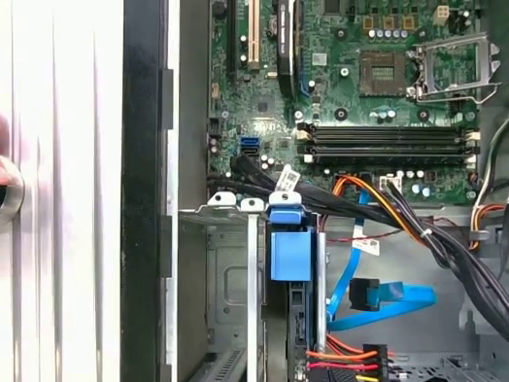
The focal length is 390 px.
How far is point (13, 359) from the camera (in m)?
0.368
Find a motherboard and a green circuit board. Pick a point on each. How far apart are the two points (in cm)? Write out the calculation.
Motherboard: pixel (314, 77), depth ≈ 35.3 cm
Green circuit board: pixel (250, 106), depth ≈ 35.1 cm
Offset in the image plane ≈ 6.5 cm
Depth offset = 35.3 - 35.1 = 0.2 cm
Straight-line distance = √(offset in the image plane² + depth offset²) = √(6.5² + 0.2²) = 6.5 cm
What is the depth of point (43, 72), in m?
0.370
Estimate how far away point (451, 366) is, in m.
0.342
